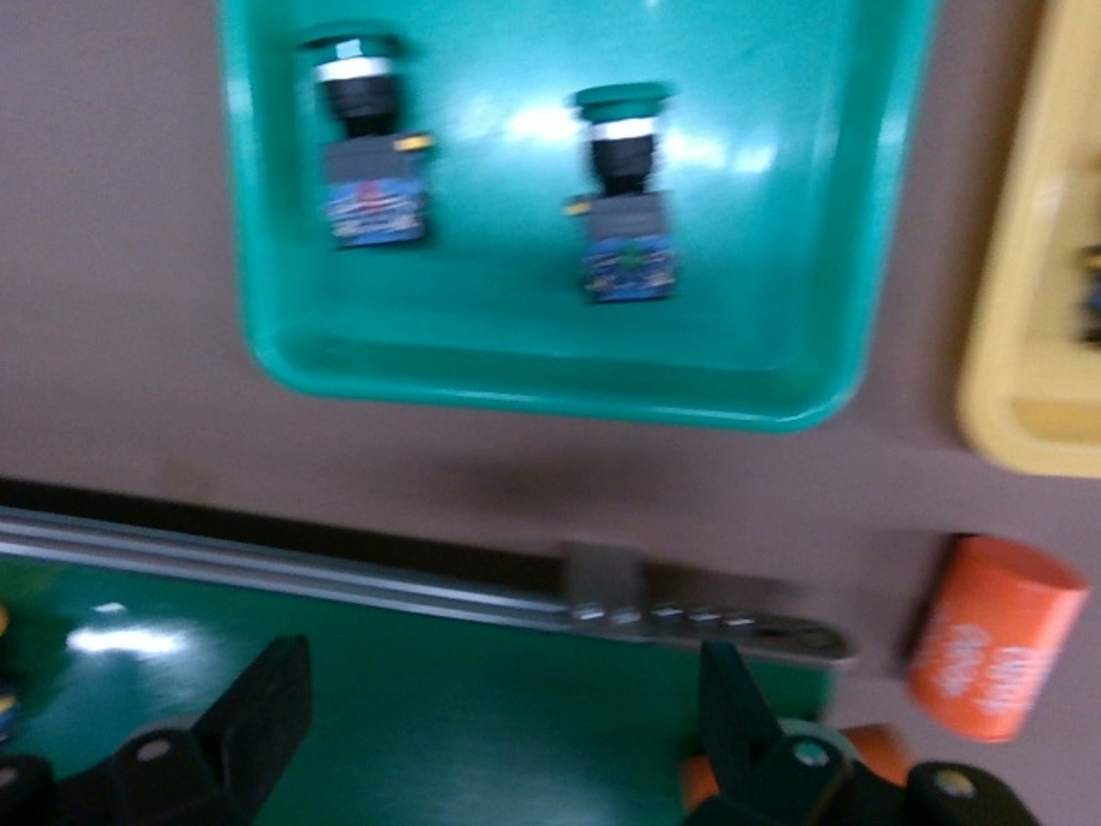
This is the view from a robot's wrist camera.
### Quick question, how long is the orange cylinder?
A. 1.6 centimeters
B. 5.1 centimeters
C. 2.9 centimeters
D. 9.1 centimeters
D

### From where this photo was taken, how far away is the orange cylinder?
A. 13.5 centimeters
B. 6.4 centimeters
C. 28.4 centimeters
C

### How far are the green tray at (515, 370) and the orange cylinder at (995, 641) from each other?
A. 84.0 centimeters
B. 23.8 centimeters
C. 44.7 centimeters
B

